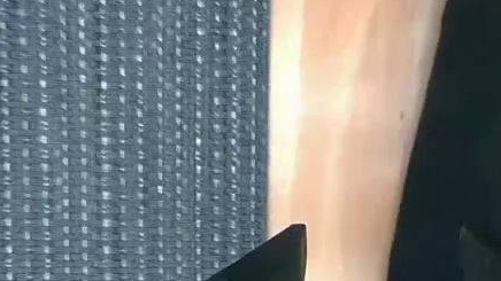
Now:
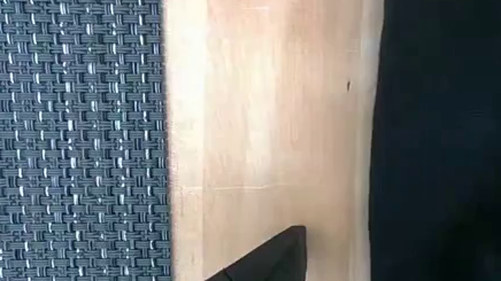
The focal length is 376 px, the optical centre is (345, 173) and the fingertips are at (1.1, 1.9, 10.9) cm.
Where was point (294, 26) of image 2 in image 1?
[363, 72]
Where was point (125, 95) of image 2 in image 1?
[240, 121]
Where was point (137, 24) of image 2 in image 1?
[251, 70]
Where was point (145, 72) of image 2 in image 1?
[255, 104]
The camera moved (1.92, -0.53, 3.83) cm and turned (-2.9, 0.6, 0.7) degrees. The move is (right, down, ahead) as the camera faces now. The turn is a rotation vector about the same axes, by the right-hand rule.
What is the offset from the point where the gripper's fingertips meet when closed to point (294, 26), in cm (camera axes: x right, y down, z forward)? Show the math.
Same point in image 1: (363, 72)
Lens distortion: small
Without the rotation = (363, 72) rotated by (2.9, -0.6, -0.7) degrees = (358, 51)
Disparity in x = 358 - 294 = 64 px
Pixels from centre = 358 - 345 = 13 px
Depth = (focal length * move right - pixels from centre * move ahead) / disparity = (376 * 1.92 - 13 * 3.83) / 64 = (721.92 - 49.79) / 64 = 672.13 / 64 = 10.5 cm
Right of the camera = (x - centre x) * depth / focal length = (294 - 345) * 10.5 / 376 = -1.4 cm
Down from the camera = (y - centre y) * depth / focal length = (26 - 173) * 10.5 / 376 = -4.1 cm
From the fingertips = (right, down, depth) - fingertips = (-1.4, -4.1, 10.5) - (1.1, 1.9, 10.9) = (-2.5, -6.0, -0.4) cm
Would closing now pinch that exact spot? no
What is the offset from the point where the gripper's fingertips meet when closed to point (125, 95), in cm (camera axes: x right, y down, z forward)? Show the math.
Same point in image 1: (240, 121)
Lens distortion: small
Without the rotation = (240, 121) rotated by (2.9, -0.6, -0.7) degrees = (234, 103)
Disparity in x = 234 - 125 = 109 px
Pixels from centre = 234 - 345 = -111 px
Depth = (focal length * move right - pixels from centre * move ahead) / disparity = (376 * 1.92 - (-111) * 3.83) / 109 = (721.92 - (-425.13)) / 109 = 1147.05 / 109 = 10.5 cm
Right of the camera = (x - centre x) * depth / focal length = (125 - 345) * 10.5 / 376 = -6.1 cm
Down from the camera = (y - centre y) * depth / focal length = (95 - 173) * 10.5 / 376 = -2.2 cm
From the fingertips = (right, down, depth) - fingertips = (-6.1, -2.2, 10.5) - (1.1, 1.9, 10.9) = (-7.2, -4.1, -0.4) cm
Would closing now pinch that exact spot? no
